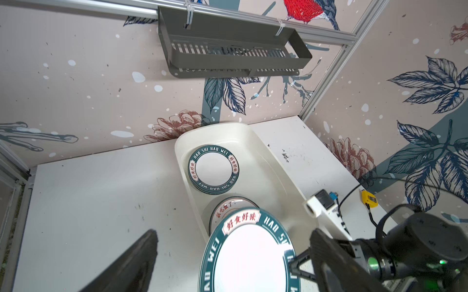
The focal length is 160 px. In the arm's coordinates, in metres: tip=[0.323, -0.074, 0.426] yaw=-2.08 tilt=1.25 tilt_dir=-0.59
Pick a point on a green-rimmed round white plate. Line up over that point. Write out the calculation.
Green-rimmed round white plate: at (249, 251)
Spot straight below the gripper: (204, 278)
Offset right in the picture ≈ 0.071 m
Offset up in the picture ≈ 0.037 m
Picture right, in the arm's axes = (cos(yaw), sin(yaw)) = (cos(-2.08), sin(-2.08)) = (-0.487, -0.873)
Picture up, in the arm's axes = (-sin(yaw), cos(yaw)) = (0.873, -0.487)
Move = offset right × picture right + offset up × picture up = 0.071 × (-0.487, -0.873) + 0.037 × (0.873, -0.487) = (-0.002, -0.080) m
Target = tip + move = (0.323, -0.074) + (-0.002, -0.080) = (0.321, -0.154) m
Distance to move = √((-0.002)² + (-0.080)²) = 0.080 m
Already lined up (within 0.02 m)? 0.080 ≥ 0.02, so no
